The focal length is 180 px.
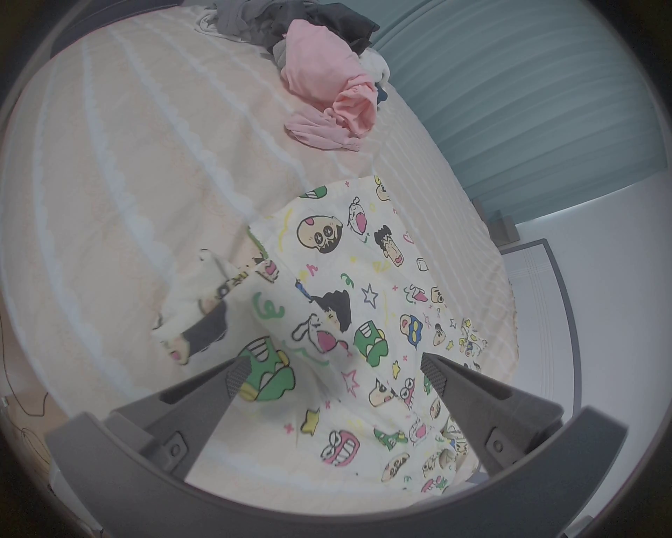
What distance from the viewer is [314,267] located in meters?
0.17

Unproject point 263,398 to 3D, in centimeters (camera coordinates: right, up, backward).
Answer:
(-4.9, -8.9, -10.4)

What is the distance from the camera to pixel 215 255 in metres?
0.12

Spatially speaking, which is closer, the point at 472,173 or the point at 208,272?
the point at 208,272

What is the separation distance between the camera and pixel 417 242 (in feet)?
1.02

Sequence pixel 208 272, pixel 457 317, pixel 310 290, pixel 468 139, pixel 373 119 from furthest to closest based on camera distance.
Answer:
pixel 468 139 > pixel 457 317 > pixel 373 119 > pixel 310 290 > pixel 208 272

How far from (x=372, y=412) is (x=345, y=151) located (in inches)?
13.44

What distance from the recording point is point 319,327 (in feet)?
0.48

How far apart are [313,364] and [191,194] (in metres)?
0.17

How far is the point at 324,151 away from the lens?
0.22m

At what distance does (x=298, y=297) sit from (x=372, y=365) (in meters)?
0.11

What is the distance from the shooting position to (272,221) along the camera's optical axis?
15.1 centimetres

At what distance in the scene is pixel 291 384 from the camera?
11.8 cm

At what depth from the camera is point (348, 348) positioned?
164 millimetres

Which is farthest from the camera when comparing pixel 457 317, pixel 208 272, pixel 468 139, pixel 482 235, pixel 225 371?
pixel 468 139

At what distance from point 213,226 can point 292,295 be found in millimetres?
83

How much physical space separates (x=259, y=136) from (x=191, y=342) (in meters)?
0.21

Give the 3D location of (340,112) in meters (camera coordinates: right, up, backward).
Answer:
(0.007, 0.233, -0.218)

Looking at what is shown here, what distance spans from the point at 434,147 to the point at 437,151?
0.06 m

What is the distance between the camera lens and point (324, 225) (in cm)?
17.3

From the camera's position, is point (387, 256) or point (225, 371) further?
point (387, 256)

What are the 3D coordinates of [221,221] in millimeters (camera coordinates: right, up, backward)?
(-90, 38, -127)

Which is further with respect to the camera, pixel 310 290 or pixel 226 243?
pixel 310 290
